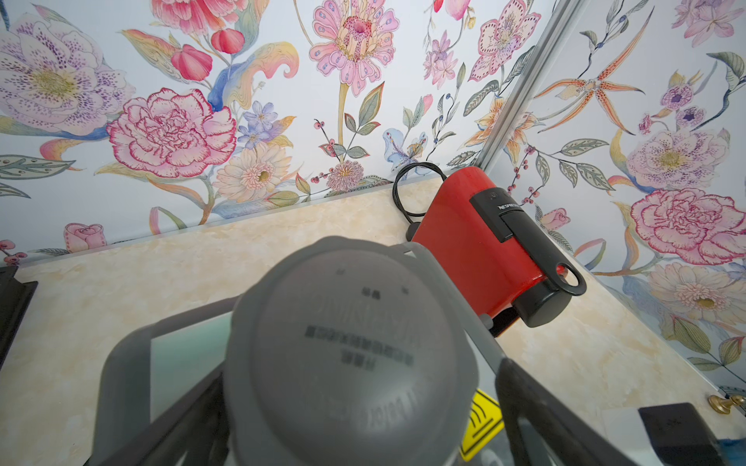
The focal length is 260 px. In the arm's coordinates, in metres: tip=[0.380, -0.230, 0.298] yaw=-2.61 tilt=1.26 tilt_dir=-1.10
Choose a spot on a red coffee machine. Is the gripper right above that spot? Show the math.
Red coffee machine: at (464, 242)
Spot straight below the gripper: (322, 463)
Offset right in the picture ≈ 0.155 m
Offset up in the picture ≈ 0.203 m
Picture right, in the arm's axes = (cos(yaw), sin(yaw)) = (cos(-2.61), sin(-2.61)) = (-0.862, -0.507)
Picture up, in the arm's axes = (-sin(yaw), cos(yaw)) = (0.507, -0.862)
Move = offset right × picture right + offset up × picture up = 0.155 × (-0.862, -0.507) + 0.203 × (0.507, -0.862) = (-0.031, -0.254) m
Goal = tip + move = (0.380, -0.230) + (-0.031, -0.254) = (0.349, -0.484) m
Length of the move = √((-0.031)² + (-0.254)²) = 0.256 m
Lined up (within 0.02 m)? 0.256 ≥ 0.02, so no
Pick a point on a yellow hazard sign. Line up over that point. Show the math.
Yellow hazard sign: at (482, 423)
Spot straight below the gripper: (322, 463)
Offset right in the picture ≈ 0.049 m
Offset up in the picture ≈ -0.010 m (measured in the arm's xy plane; from this camera angle, the point appears above the landing spot)
Picture right, in the arm's axes = (cos(yaw), sin(yaw)) = (cos(-2.61), sin(-2.61)) = (-0.862, -0.507)
Picture up, in the arm's axes = (-sin(yaw), cos(yaw)) = (0.507, -0.862)
Move = offset right × picture right + offset up × picture up = 0.049 × (-0.862, -0.507) + (-0.010) × (0.507, -0.862) = (-0.047, -0.016) m
Goal = tip + move = (0.380, -0.230) + (-0.047, -0.016) = (0.333, -0.246) m
Length of the move = √((-0.047)² + (-0.016)²) = 0.050 m
Lined up before the move (within 0.02 m)? 0.050 ≥ 0.02, so no
